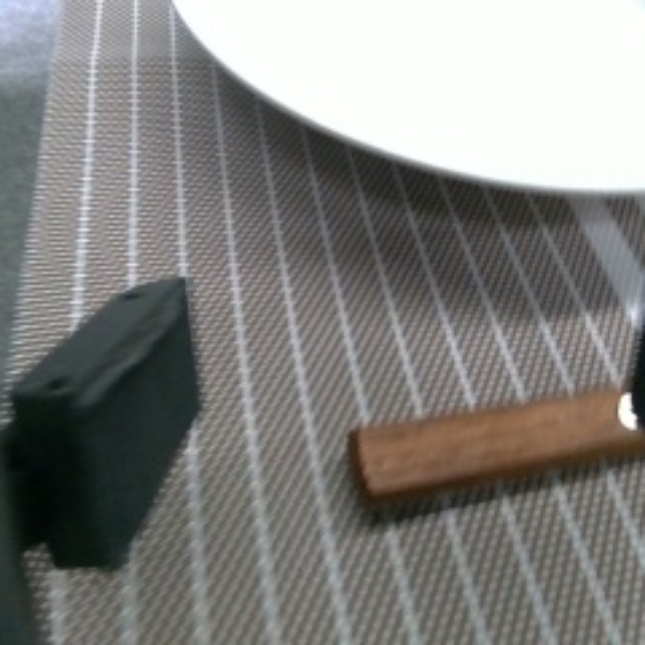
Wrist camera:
For the wooden handle, the width is 1.4 cm.
Seen from the camera, the wooden handle lies at a depth of 11.9 cm.
The camera sees the white plate at a depth of 19.7 cm.
The direct distance between the white plate near 546,95 and the wooden handle near 423,458 works out to 13.9 cm.
The estimate for the length of the wooden handle is 6.0 cm.
